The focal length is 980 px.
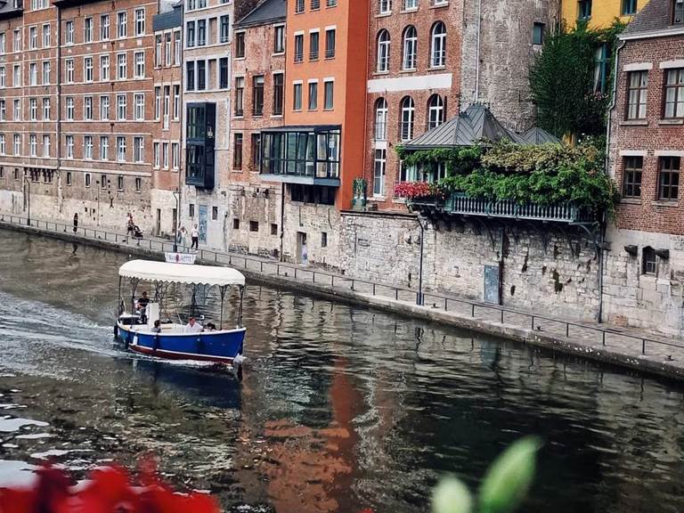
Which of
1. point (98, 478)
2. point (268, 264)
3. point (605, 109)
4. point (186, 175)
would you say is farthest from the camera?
point (186, 175)

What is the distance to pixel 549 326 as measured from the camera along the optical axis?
109 feet

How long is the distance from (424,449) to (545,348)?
11.2m

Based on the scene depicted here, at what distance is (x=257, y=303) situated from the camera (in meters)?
40.8

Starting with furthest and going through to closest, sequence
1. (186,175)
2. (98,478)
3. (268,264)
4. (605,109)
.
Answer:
(186,175) > (268,264) > (605,109) > (98,478)

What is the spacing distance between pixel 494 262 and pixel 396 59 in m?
12.2

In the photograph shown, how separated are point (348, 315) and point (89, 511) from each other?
36093mm

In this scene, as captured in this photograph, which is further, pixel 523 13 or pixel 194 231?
pixel 194 231

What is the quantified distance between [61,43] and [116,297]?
44364 millimetres

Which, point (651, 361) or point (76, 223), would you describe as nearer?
point (651, 361)

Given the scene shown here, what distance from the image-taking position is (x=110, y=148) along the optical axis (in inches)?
2891

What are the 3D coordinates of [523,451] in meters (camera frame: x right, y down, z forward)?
(0.34, 0.37, 1.84)

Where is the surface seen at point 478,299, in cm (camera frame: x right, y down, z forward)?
(548, 173, 3916)

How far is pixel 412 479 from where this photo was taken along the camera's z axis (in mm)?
19078

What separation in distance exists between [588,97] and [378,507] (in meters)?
28.3

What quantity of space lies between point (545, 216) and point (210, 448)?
18.1 meters

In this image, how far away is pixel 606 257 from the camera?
33.6 metres

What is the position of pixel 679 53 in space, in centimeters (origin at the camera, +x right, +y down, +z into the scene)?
(1069, -641, 3091)

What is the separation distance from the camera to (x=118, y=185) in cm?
7206

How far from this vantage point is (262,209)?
2163 inches

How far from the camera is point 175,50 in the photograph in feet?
212

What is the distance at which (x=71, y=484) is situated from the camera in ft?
7.44

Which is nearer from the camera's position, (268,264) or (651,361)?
(651,361)
